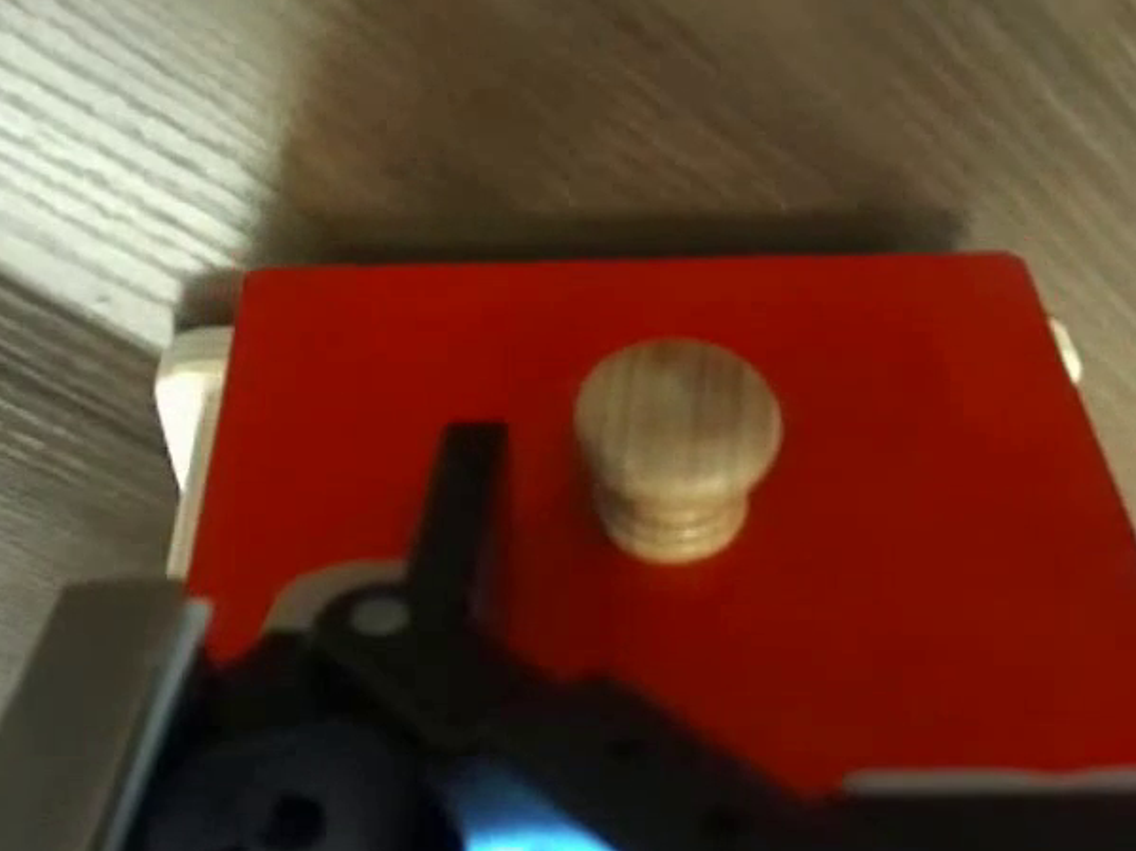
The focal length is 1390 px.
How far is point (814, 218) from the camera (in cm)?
22.0
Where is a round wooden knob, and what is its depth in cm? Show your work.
Pixel: (677, 440)
Opposite edges: (678, 338), (678, 565)
Apparent span = 565 - 338 = 227 px
Real span ≈ 2.7 cm
Depth = focal length · real span / apparent span = 1390 · 2.7 / 227 = 16.5 cm
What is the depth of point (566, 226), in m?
0.218
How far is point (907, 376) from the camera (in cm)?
19.2
